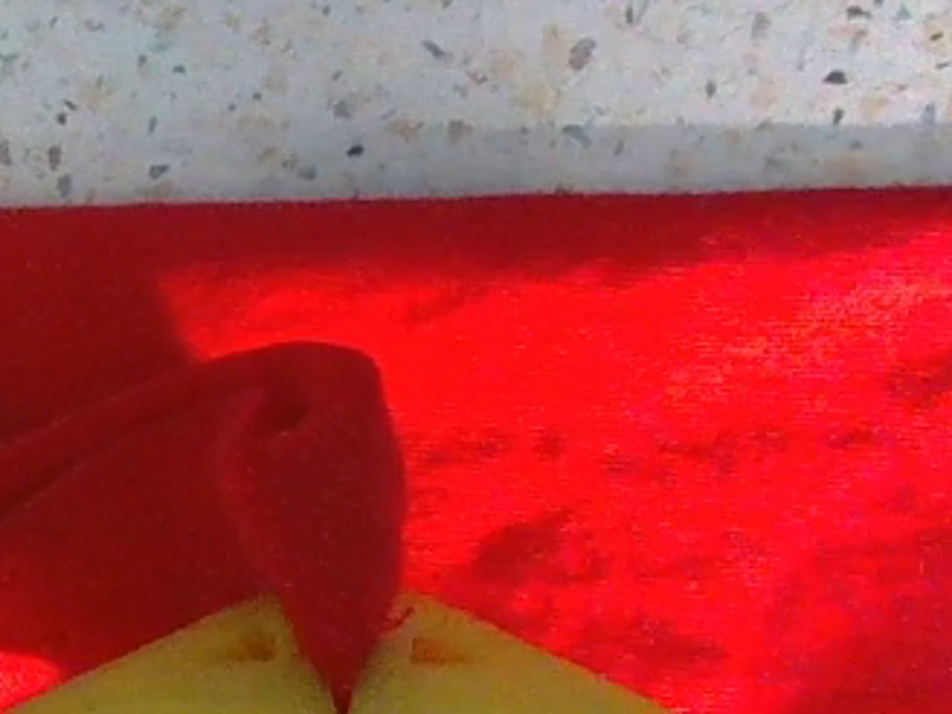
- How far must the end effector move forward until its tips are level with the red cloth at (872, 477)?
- 1.9 centimeters.
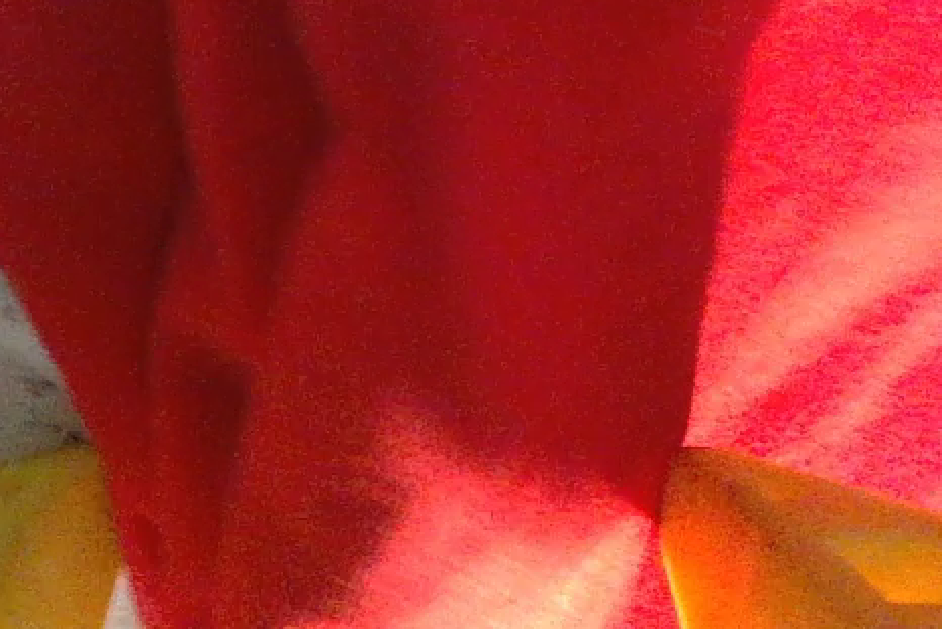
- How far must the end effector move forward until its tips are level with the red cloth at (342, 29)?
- 0.8 centimeters.
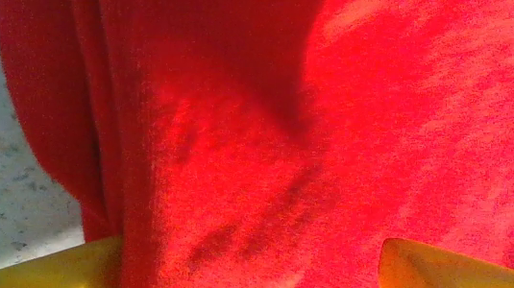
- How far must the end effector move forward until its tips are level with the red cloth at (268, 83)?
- 3.3 centimeters.
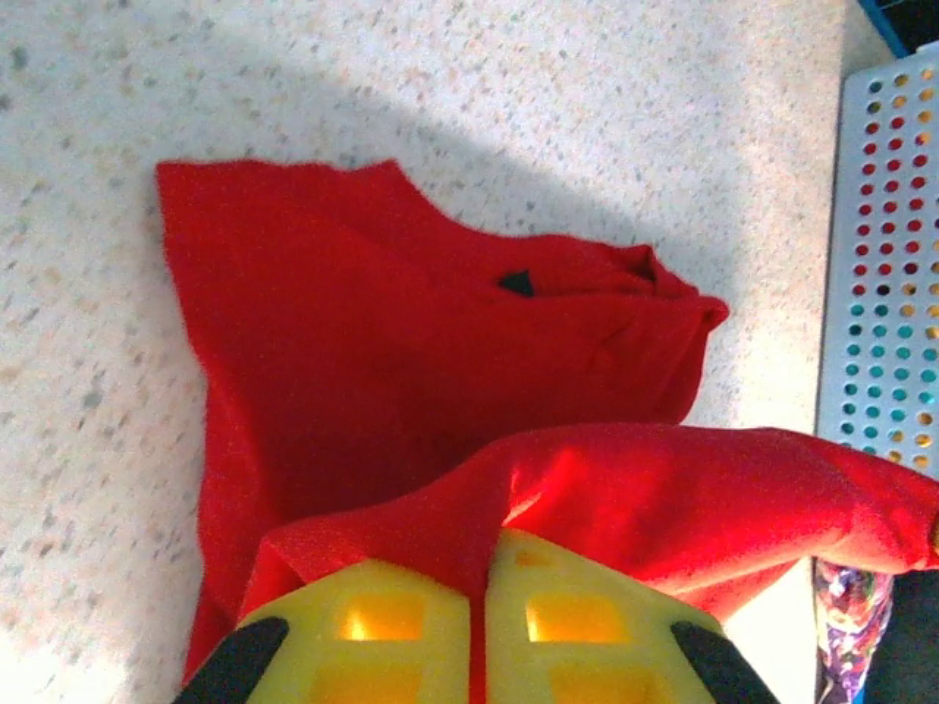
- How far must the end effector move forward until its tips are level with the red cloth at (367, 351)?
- 10.0 centimeters.
